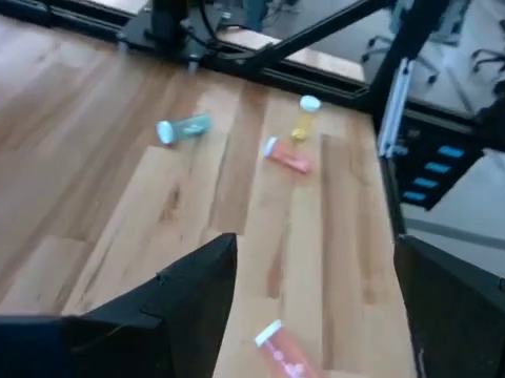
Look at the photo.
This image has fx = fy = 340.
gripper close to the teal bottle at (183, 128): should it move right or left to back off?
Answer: Right
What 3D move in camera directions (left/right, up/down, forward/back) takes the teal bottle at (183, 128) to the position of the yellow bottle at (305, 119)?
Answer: Right by 0.150 m; up by 0.022 m; forward by 0.048 m
